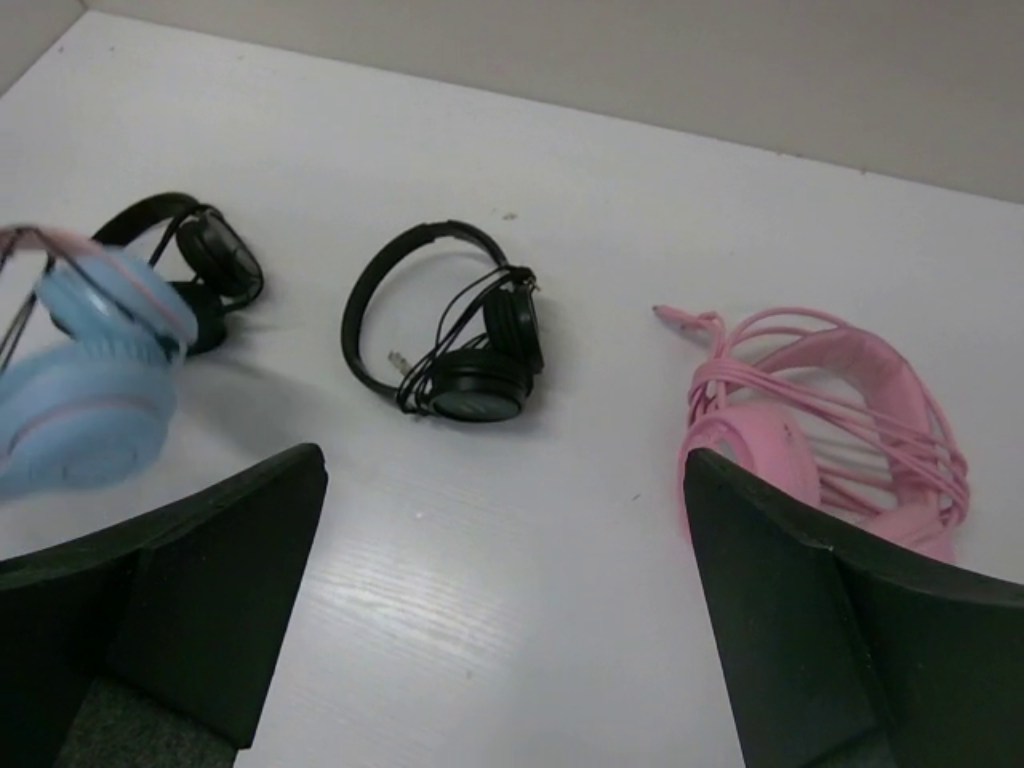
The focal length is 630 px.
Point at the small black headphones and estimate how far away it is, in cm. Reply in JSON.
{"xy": [482, 380], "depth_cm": 41.3}
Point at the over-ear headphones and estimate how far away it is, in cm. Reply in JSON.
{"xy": [87, 407], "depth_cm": 30.8}
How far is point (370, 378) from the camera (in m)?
0.465
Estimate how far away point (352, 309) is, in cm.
49.3
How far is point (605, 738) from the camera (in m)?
0.375
